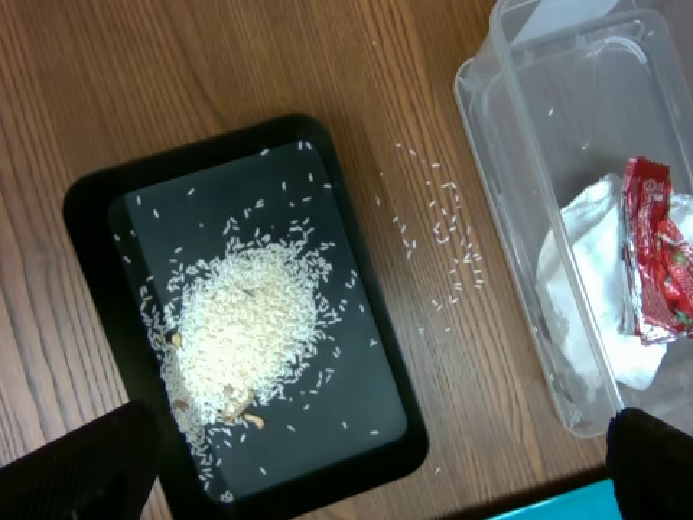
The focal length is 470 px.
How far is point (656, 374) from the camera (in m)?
0.395
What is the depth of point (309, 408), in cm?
36.6
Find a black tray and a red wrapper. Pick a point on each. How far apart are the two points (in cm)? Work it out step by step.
Black tray: at (325, 461), depth ≈ 36.9 cm
Red wrapper: at (676, 305), depth ≈ 33.2 cm
Offset across the image ≈ 28.4 cm
Depth offset = 36.9 - 33.2 = 3.7 cm
Straight-line distance = √(offset across the image² + depth offset²) = √(28.4² + 3.7²) = 28.6 cm
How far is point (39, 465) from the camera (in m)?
0.066
